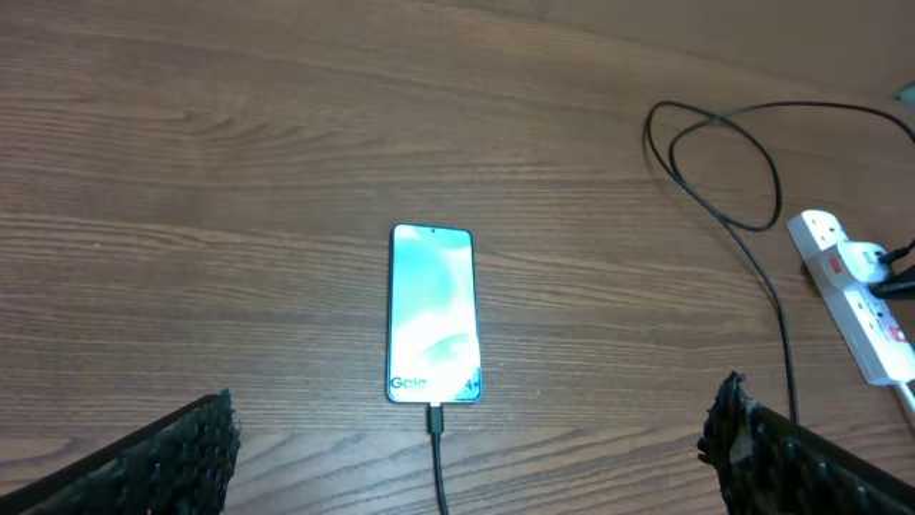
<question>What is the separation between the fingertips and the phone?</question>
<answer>Roughly 29.9 cm.</answer>
